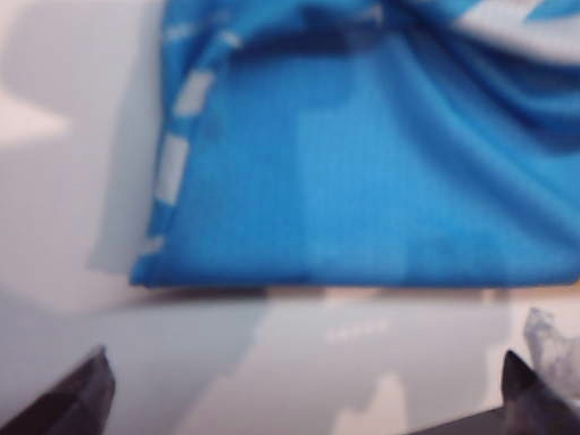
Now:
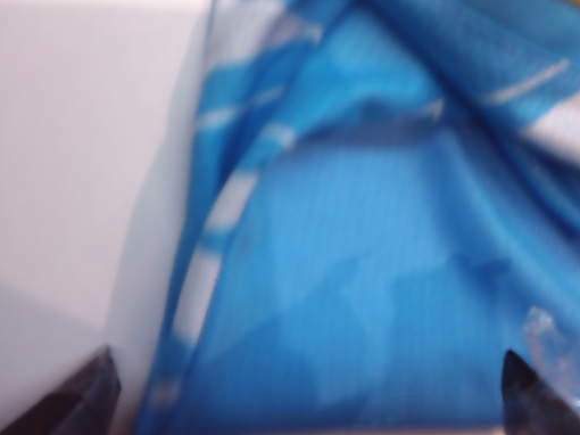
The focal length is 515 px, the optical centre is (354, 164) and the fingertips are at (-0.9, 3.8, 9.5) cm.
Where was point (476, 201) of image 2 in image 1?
[429, 96]
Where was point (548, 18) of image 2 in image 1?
out of view
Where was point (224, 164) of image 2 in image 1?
[185, 68]
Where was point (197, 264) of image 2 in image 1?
[168, 145]
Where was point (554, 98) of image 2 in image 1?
out of view
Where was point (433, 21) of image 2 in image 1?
out of view
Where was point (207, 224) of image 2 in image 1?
[173, 114]
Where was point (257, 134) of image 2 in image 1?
[210, 40]
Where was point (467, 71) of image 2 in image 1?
out of view
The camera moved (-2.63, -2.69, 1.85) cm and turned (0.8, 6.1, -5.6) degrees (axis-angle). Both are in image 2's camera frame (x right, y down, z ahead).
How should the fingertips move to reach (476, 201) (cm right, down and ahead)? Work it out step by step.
Match in image 1: (429, 96)
Lens distortion: small
With the camera's turn undone = (429, 96) rotated by (-0.8, -6.1, 5.6) degrees = (379, 109)
Disparity in x = 379 - 476 = -97 px
Pixels from centre = 379 - 354 = 25 px
Depth = (focal length * move right - pixels from centre * move ahead) / disparity = (515 * (-2.63) - 25 * 1.85) / (-97) = (-1354.45 - 46.25) / (-97) = -1400.7 / (-97) = 14.4 cm
Right of the camera = (x - centre x) * depth / focal length = (476 - 354) * 14.4 / 515 = 3.4 cm
Down from the camera = (y - centre y) * depth / focal length = (201 - 164) * 14.4 / 515 = 1.0 cm
Offset = (right, down, depth) - fingertips = (3.4, 1.0, 14.4) - (-0.9, 3.8, 9.5) = (4.3, -2.8, 4.9) cm
Between the fingers? no
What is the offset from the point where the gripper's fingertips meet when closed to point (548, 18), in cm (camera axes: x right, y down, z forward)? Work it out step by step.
Match in image 1: out of view, so can't triangulate
Depth by eye ≈ 11.8 cm
Right of the camera = (x - centre x) * depth / focal length = (548 - 354) * 11.8 / 515 = 4.4 cm
Down from the camera = (y - centre y) * depth / focal length = (18 - 164) * 11.8 / 515 = -3.3 cm
Offset = (right, down, depth) - fingertips = (4.4, -3.3, 11.8) - (-0.9, 3.8, 9.5) = (5.3, -7.1, 2.3) cm
Between the fingers? no
